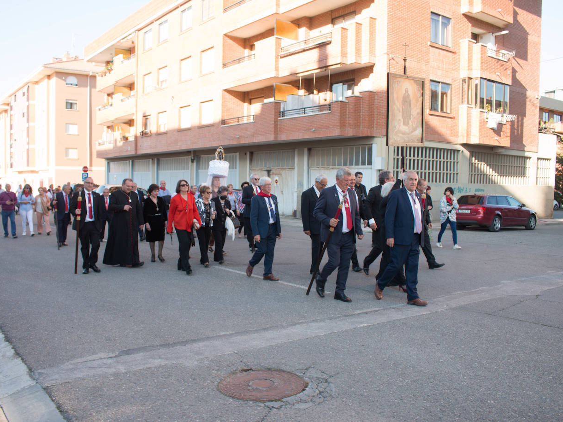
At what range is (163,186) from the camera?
1591 centimetres

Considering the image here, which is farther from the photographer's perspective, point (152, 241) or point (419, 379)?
point (152, 241)

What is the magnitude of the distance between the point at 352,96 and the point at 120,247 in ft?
44.9

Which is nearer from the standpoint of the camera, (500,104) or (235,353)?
(235,353)

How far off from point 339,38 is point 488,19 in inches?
359

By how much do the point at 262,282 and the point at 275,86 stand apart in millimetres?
17039

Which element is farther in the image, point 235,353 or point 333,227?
point 333,227

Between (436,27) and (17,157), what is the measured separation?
6290 centimetres

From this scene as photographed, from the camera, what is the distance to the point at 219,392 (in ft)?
13.1

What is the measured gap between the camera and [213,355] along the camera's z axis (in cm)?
488

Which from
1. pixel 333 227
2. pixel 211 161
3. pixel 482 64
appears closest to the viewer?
pixel 333 227

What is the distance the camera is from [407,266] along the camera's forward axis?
23.9 ft

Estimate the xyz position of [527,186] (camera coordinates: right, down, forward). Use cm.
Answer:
(1395, -137, 2896)

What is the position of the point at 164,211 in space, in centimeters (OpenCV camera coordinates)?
(-268, 1, 1146)

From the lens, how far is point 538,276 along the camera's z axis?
9814 mm

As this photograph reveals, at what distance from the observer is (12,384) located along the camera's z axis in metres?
4.23

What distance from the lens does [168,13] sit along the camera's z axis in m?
33.2

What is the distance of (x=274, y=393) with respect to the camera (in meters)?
4.02

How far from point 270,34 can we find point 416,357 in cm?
2463

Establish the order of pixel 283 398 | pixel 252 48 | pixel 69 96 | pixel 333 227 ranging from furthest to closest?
pixel 69 96, pixel 252 48, pixel 333 227, pixel 283 398

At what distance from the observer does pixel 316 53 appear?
872 inches

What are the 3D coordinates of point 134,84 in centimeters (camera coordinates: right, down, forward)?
(-1184, -1015, 4030)

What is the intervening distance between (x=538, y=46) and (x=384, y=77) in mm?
13678
